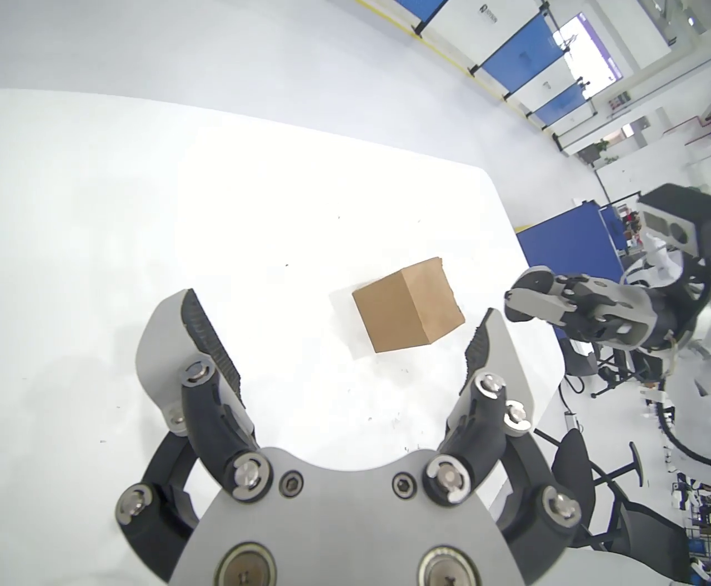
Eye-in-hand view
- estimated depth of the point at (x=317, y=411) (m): 0.3
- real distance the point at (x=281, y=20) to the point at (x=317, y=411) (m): 2.2
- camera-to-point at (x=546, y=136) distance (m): 4.9
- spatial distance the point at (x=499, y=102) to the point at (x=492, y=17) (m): 1.3
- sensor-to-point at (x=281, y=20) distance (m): 1.5
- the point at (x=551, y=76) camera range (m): 3.8
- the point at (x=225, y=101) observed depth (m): 1.1
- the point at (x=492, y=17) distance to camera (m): 2.8
